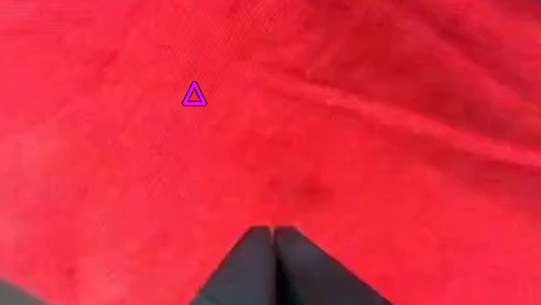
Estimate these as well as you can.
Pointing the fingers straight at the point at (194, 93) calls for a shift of 0.7 in to the left and 1.1 in up.
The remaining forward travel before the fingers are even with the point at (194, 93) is 1.0 in.
